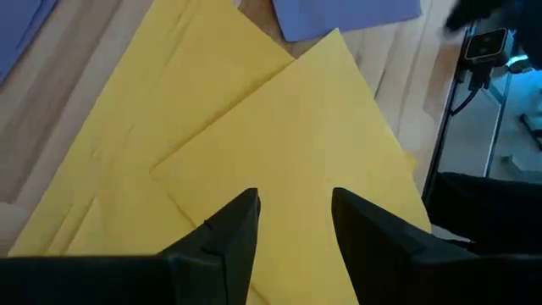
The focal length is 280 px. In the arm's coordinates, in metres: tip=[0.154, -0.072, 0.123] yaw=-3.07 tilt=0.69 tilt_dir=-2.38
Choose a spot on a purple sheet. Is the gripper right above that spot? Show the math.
Purple sheet: at (309, 17)
Going straight down, the gripper lands at: (206, 189)
Error right in the image ~ 0.097 m
Error up in the image ~ 0.161 m
Image right, in the arm's axes = (cos(yaw), sin(yaw)) = (cos(-3.07), sin(-3.07)) = (-0.997, -0.072)
Image up, in the arm's axes = (-sin(yaw), cos(yaw)) = (0.072, -0.997)
Move = error right * image right + error up * image up = 0.097 * (-0.997, -0.072) + 0.161 * (0.072, -0.997) = (-0.085, -0.168) m
New position = tip + move = (0.154, -0.072) + (-0.085, -0.168) = (0.069, -0.240) m
Distance to move = sqrt((-0.085)**2 + (-0.168)**2) = 0.188 m
Lined up (within 0.02 m)? 0.188 >= 0.02, so no
